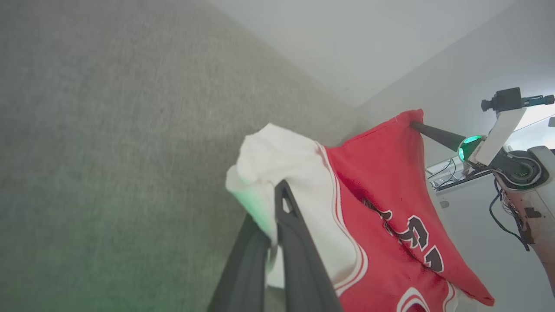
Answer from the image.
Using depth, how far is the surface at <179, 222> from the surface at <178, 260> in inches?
0.7 in
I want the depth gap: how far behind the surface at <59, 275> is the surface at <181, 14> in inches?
Depth difference is 3.3 in.
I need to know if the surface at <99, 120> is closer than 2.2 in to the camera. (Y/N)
N.
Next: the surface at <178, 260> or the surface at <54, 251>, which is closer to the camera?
Going with the surface at <54, 251>.
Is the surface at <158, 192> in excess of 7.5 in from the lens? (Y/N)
N.
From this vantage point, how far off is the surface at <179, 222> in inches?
Maybe 4.1 in.
